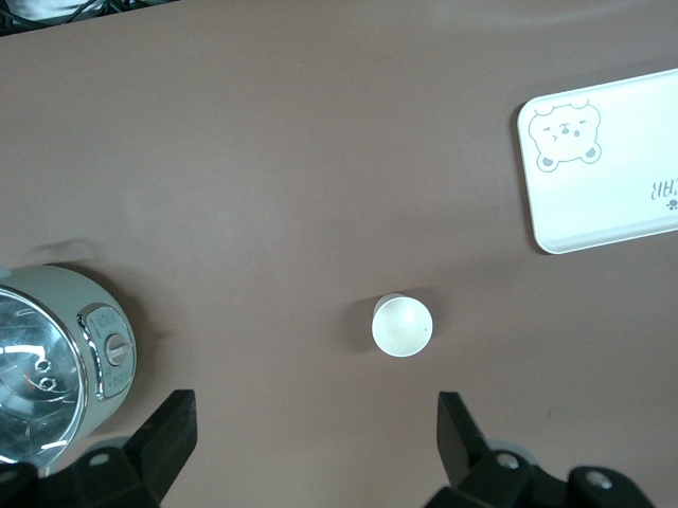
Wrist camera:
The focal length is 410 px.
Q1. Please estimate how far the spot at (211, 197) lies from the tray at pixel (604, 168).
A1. around 56.1 cm

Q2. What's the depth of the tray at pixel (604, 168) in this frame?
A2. around 58.1 cm

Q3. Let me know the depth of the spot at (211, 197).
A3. around 58.2 cm

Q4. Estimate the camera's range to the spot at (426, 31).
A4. around 56.2 cm

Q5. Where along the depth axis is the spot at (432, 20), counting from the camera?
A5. around 56.0 cm

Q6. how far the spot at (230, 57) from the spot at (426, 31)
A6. around 27.2 cm

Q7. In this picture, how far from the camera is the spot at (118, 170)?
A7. around 57.6 cm

